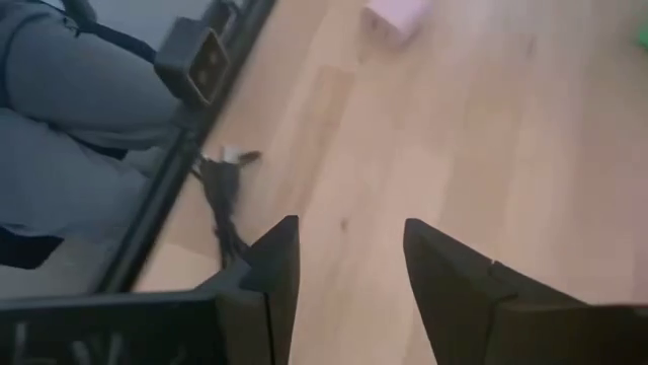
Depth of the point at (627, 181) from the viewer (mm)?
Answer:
252
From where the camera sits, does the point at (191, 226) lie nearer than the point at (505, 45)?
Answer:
Yes
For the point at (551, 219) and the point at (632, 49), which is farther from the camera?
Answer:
point at (632, 49)
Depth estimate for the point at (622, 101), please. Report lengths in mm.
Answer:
273
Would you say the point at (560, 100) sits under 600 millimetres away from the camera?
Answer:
Yes
